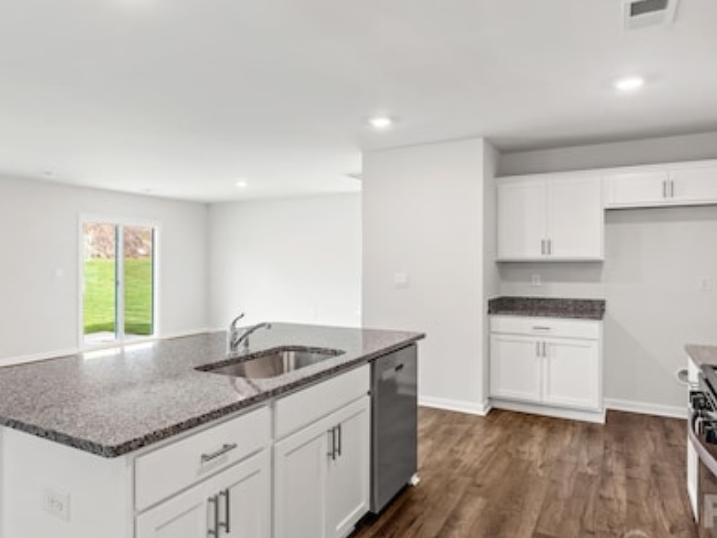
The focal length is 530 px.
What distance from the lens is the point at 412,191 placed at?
4984 millimetres

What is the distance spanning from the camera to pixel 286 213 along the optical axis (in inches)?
338

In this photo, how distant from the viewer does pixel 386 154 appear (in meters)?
5.09

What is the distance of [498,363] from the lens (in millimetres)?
4892

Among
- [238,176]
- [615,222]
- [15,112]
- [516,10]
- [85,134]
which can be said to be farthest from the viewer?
[238,176]

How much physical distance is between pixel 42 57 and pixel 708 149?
498 centimetres

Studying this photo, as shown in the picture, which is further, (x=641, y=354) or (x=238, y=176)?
(x=238, y=176)

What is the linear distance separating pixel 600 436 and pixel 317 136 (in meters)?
3.27

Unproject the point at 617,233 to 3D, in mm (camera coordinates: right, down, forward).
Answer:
(2288, -319, 5037)

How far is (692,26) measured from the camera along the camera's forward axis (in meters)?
2.61

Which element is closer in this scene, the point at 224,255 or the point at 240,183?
the point at 240,183

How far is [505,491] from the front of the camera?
3.21 m

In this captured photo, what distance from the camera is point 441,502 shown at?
119 inches

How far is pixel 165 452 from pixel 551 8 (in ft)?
7.57

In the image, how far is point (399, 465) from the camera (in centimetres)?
302

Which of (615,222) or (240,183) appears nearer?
(615,222)

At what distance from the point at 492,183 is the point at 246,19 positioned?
3.21m

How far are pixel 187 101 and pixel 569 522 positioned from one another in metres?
3.32

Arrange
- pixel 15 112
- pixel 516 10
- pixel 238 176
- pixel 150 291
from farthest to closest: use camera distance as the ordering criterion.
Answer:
pixel 150 291 → pixel 238 176 → pixel 15 112 → pixel 516 10

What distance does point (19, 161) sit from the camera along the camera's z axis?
5.34 m

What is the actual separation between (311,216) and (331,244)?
57 centimetres

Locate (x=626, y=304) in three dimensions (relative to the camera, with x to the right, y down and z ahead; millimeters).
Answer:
(2358, 318, 5018)

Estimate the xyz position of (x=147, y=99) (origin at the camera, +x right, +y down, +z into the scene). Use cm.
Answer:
(-139, -111, 339)
